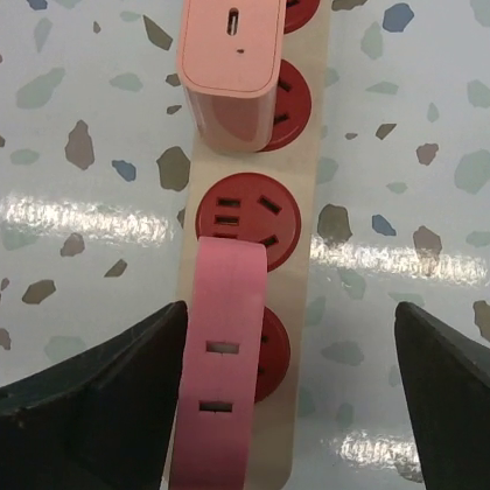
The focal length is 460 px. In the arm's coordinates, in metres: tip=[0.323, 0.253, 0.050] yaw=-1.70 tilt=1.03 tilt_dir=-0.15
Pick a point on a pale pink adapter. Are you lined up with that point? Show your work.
Pale pink adapter: pixel (233, 54)
Spot straight below the gripper: (290, 315)
Gap right in the picture ≈ -0.016 m
Gap up in the picture ≈ 0.067 m
Picture right, in the arm's axes = (cos(yaw), sin(yaw)) = (cos(-1.70), sin(-1.70)) = (-0.129, -0.992)
Picture up, in the arm's axes = (-sin(yaw), cos(yaw)) = (0.992, -0.129)
Move = gap right × picture right + gap up × picture up = -0.016 × (-0.129, -0.992) + 0.067 × (0.992, -0.129) = (0.069, 0.007) m
Goal = tip + move = (0.323, 0.253) + (0.069, 0.007) = (0.392, 0.260) m
Length of the move = √(0.069² + 0.007²) = 0.069 m
Lined up (within 0.02 m)? 0.069 ≥ 0.02, so no
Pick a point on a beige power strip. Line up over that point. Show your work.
Beige power strip: pixel (309, 205)
Spot straight below the gripper: (290, 315)
Gap right in the picture ≈ 0.007 m
Gap up in the picture ≈ 0.038 m
Picture right, in the arm's axes = (cos(yaw), sin(yaw)) = (cos(-1.70), sin(-1.70)) = (-0.129, -0.992)
Picture up, in the arm's axes = (-sin(yaw), cos(yaw)) = (0.992, -0.129)
Move = gap right × picture right + gap up × picture up = 0.007 × (-0.129, -0.992) + 0.038 × (0.992, -0.129) = (0.037, -0.012) m
Goal = tip + move = (0.323, 0.253) + (0.037, -0.012) = (0.360, 0.241) m
Length of the move = √(0.037² + (-0.012)²) = 0.039 m
Lined up before moving (within 0.02 m)? 0.039 ≥ 0.02, so no
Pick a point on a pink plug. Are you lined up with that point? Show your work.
Pink plug: pixel (218, 380)
Spot straight below the gripper: (290, 315)
Gap right in the picture ≈ -0.018 m
Gap up in the picture ≈ -0.017 m
Picture right, in the arm's axes = (cos(yaw), sin(yaw)) = (cos(-1.70), sin(-1.70)) = (-0.129, -0.992)
Picture up, in the arm's axes = (-sin(yaw), cos(yaw)) = (0.992, -0.129)
Move = gap right × picture right + gap up × picture up = -0.018 × (-0.129, -0.992) + (-0.017) × (0.992, -0.129) = (-0.015, 0.020) m
Goal = tip + move = (0.323, 0.253) + (-0.015, 0.020) = (0.308, 0.273) m
Length of the move = √((-0.015)² + 0.020²) = 0.025 m
Lined up (within 0.02 m)? 0.025 ≥ 0.02, so no
